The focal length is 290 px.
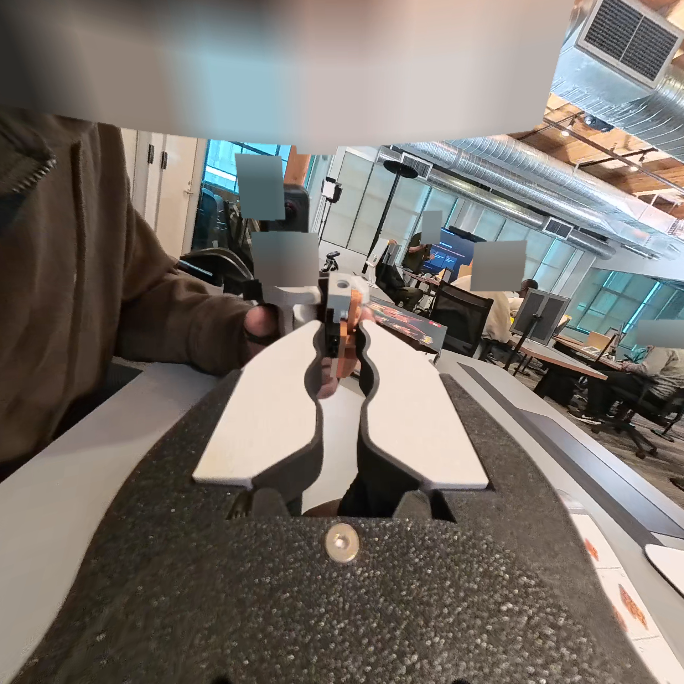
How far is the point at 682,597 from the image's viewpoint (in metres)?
0.268

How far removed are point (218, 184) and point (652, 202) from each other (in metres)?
6.783

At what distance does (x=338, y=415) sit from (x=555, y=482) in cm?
30.1

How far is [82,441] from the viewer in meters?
0.211

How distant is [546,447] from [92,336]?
606mm

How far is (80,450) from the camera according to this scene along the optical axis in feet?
0.671

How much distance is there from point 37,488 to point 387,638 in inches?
9.39

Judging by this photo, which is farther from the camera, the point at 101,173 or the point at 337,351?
the point at 101,173

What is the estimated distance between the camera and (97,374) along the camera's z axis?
0.253 m

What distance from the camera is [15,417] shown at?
0.166 metres

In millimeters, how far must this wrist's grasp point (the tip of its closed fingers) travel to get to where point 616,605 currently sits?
291

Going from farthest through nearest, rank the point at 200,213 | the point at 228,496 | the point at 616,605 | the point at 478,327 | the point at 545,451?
the point at 200,213, the point at 478,327, the point at 545,451, the point at 616,605, the point at 228,496

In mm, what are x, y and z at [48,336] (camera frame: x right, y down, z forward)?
(-179, -3, 175)

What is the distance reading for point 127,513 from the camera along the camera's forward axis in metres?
0.057

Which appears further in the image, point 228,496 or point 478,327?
point 478,327

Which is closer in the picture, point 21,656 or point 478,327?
point 21,656

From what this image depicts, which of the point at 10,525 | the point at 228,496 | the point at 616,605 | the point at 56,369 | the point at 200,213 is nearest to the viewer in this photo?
the point at 228,496

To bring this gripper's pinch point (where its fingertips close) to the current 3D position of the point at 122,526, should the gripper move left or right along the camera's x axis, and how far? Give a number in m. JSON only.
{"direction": "left", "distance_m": 0.041}

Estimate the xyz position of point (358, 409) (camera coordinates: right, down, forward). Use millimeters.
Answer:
(22, 89, 380)

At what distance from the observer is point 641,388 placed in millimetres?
2912

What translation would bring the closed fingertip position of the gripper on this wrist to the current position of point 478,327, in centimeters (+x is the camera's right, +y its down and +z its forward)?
(99.3, -9.9, 193.4)

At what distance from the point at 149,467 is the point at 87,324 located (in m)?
0.235

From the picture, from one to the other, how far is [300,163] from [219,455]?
3.191 m

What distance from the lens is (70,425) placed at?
9.16 inches

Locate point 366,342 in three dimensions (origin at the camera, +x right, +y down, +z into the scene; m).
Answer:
(0.009, 0.000, 0.112)

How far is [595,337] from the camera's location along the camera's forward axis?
161.80 inches

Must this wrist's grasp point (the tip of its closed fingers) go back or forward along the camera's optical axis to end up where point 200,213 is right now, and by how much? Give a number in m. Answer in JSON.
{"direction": "forward", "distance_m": 3.816}
